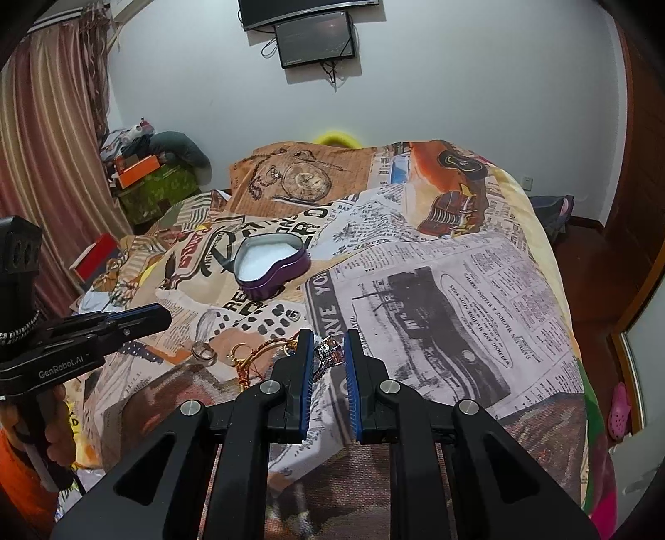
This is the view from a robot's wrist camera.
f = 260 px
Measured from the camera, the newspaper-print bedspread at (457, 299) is 245 mm away.
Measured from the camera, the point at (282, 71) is 1087 mm away.
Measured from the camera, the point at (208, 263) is 384 mm away.
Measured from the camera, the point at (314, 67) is 1054 mm away.
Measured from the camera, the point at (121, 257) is 807 mm away.
